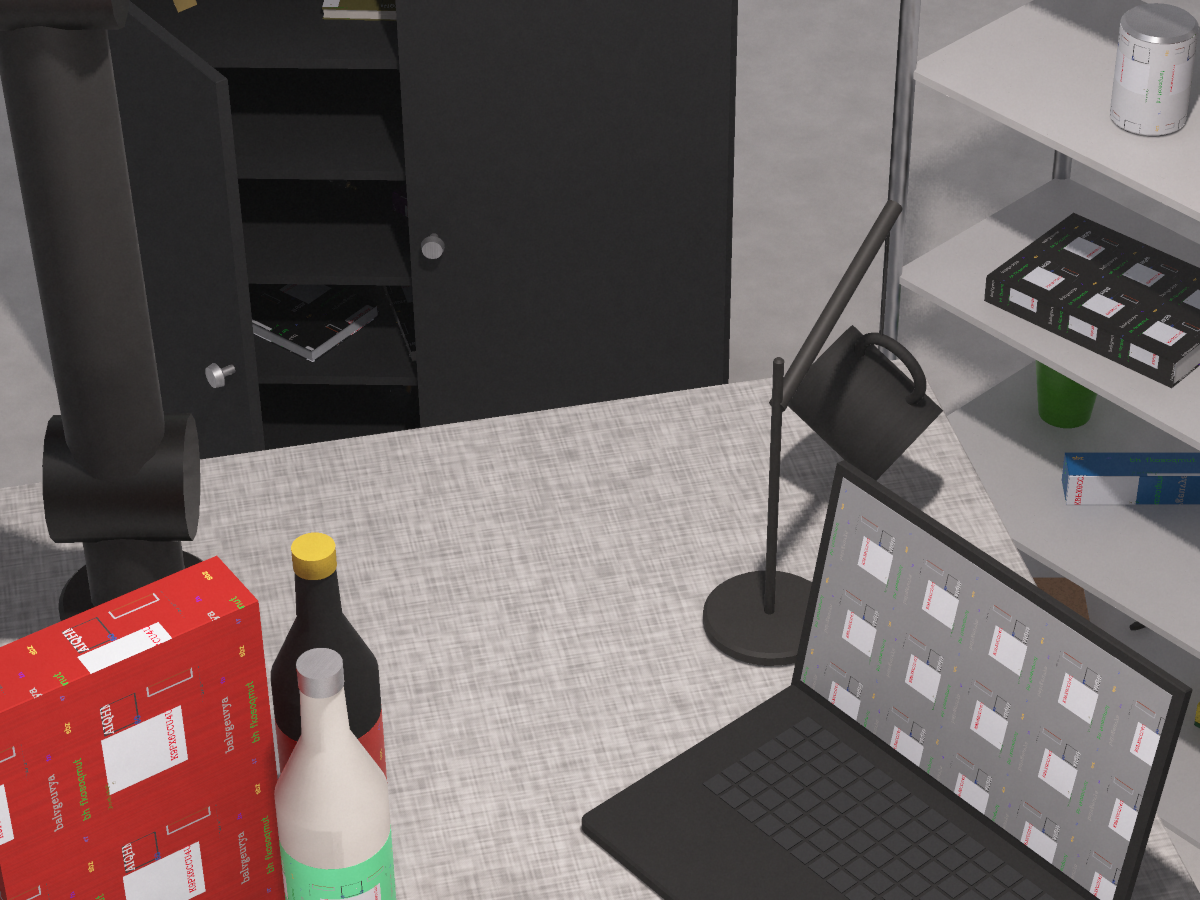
**Please tell me the depth of the mug at [865, 401] as seen from the camera. [m] Use a full sentence.**
The z-distance from the camera to the mug at [865, 401] is 2.35 metres.

**Which is the far one, the bottle at [332, 798] or the spot at [884, 697]? Use a full sentence.**
Between the bottle at [332, 798] and the spot at [884, 697], the one lying at greater depth is the spot at [884, 697].

**So how far is the laptop at [916, 740] from the bottle at [332, 798]? [m] Use a full sentence.**
The direct distance between the laptop at [916, 740] and the bottle at [332, 798] works out to 0.50 metres.

**I need to know which of the spot at [916, 458] and the laptop at [916, 740] is farther from the camera. Use a full sentence.**
Between the laptop at [916, 740] and the spot at [916, 458], the one that lies farther from the camera is the spot at [916, 458].

**How far off is the spot at [274, 671] from whoever took this picture? [m] Use a full sentence.**
Relative to the camera, the spot at [274, 671] sits at a depth of 2.01 metres.

**Please report the distance between the lens and the spot at [117, 485]. [m] Use a full sentence.**
The camera is separated from the spot at [117, 485] by 2.20 metres.

